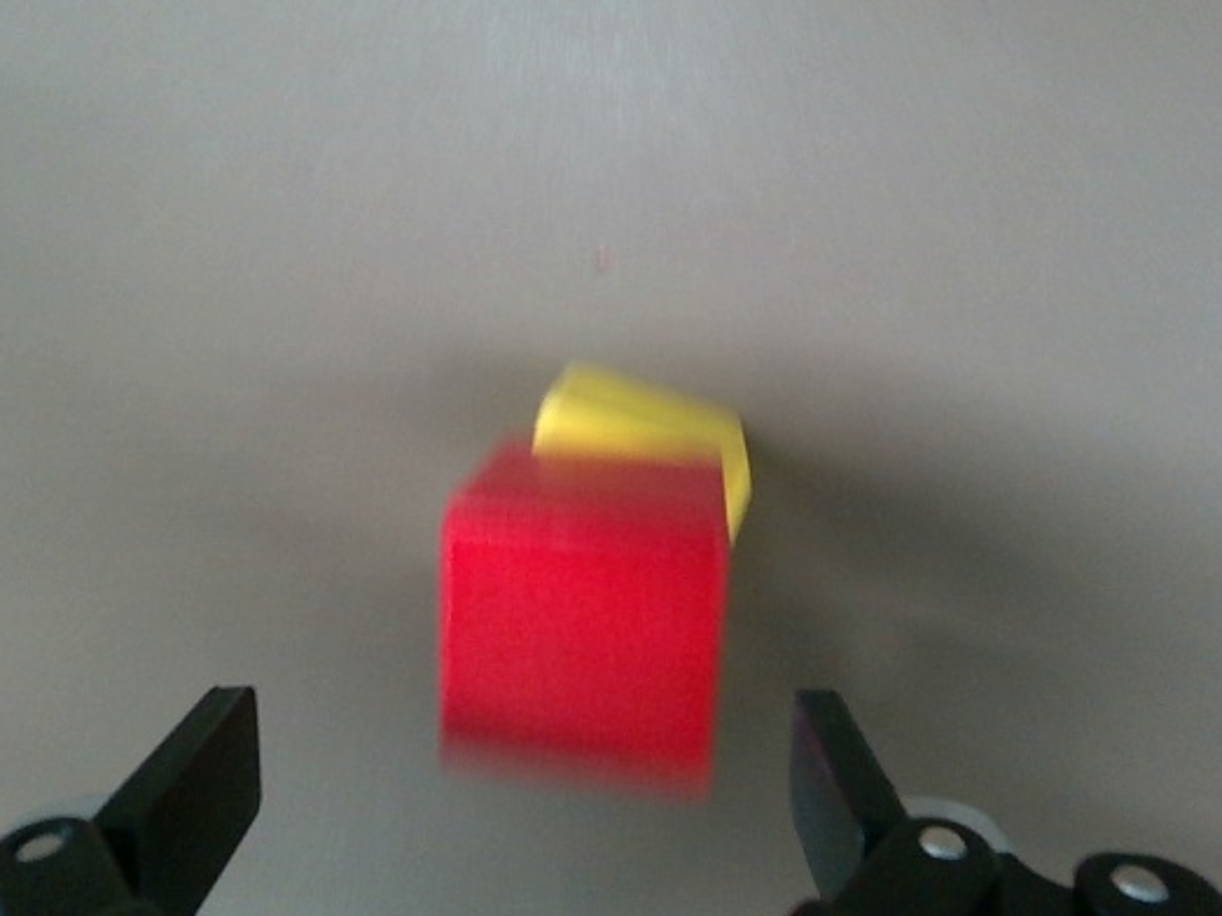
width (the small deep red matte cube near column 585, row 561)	5.0 cm
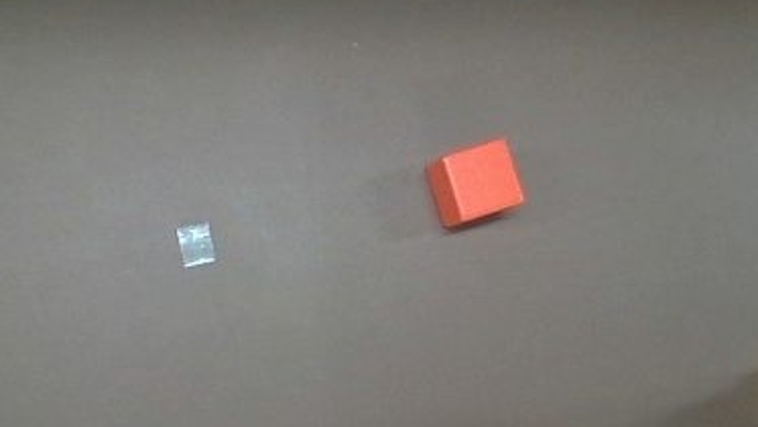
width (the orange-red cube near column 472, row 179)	5.9 cm
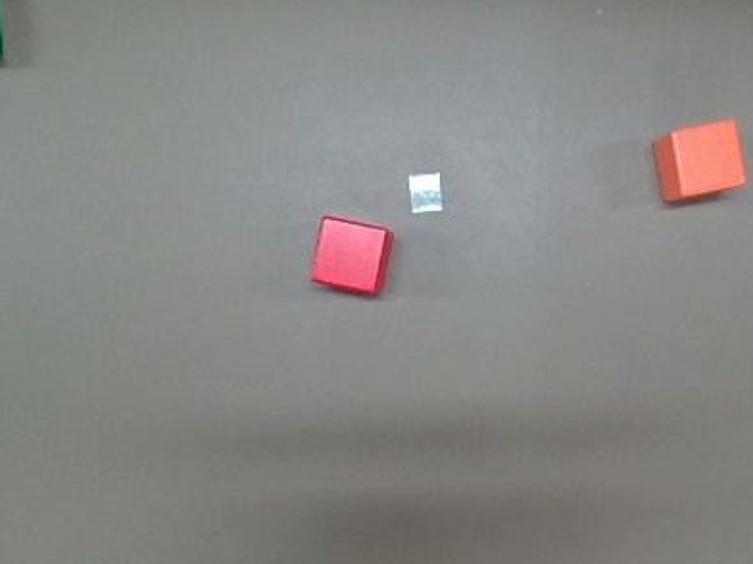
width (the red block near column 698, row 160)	6.2 cm
